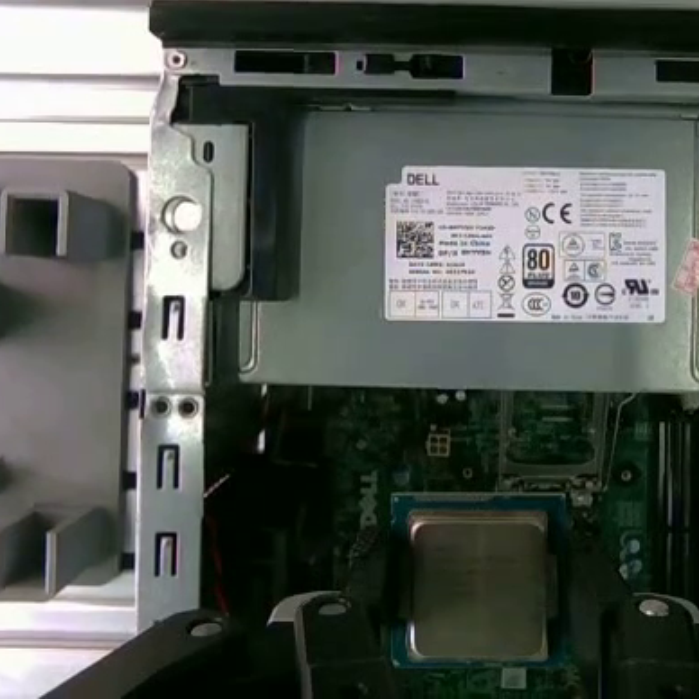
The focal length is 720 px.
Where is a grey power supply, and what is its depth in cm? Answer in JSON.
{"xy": [492, 249], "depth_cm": 19.8}
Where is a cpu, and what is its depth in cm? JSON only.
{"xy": [478, 577], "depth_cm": 15.1}
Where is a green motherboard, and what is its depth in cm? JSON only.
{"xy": [456, 449], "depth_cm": 33.7}
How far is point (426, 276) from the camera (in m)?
0.197
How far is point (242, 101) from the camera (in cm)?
18.8
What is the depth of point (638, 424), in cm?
33.8
